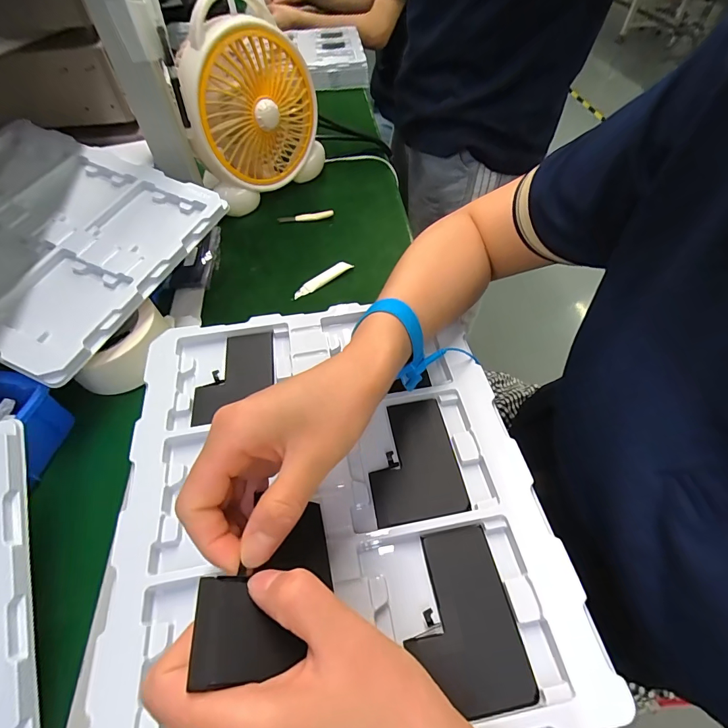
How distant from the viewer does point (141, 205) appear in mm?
480

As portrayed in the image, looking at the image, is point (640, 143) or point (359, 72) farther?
point (359, 72)

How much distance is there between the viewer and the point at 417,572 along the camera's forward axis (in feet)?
0.803

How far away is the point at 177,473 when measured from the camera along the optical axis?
28.4 cm

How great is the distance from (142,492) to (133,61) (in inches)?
17.43

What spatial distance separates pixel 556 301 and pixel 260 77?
0.613 m

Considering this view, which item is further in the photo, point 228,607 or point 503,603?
point 503,603

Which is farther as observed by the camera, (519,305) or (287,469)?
(519,305)

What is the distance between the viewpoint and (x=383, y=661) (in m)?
0.152

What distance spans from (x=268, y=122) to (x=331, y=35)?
0.699 meters

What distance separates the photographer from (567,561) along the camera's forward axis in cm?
23.7

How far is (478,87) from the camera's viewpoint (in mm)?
572

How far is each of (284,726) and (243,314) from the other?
0.429 metres

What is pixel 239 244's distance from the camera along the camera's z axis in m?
0.572

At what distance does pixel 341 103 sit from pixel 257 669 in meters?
1.114

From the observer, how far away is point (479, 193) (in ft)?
2.357

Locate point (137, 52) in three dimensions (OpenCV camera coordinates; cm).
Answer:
(-23.8, -32.6, 40.7)

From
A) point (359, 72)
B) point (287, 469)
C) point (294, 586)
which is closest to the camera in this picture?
point (294, 586)

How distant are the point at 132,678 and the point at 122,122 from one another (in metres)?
0.650

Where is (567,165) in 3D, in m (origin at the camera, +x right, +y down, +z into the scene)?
(0.144, -0.140, 0.274)

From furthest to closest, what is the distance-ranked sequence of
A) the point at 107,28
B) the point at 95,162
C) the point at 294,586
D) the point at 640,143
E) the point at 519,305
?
the point at 519,305
the point at 95,162
the point at 107,28
the point at 640,143
the point at 294,586

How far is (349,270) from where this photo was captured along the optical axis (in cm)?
53.7

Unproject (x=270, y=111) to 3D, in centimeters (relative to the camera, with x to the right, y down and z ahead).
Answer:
(-13.2, -35.8, 55.0)
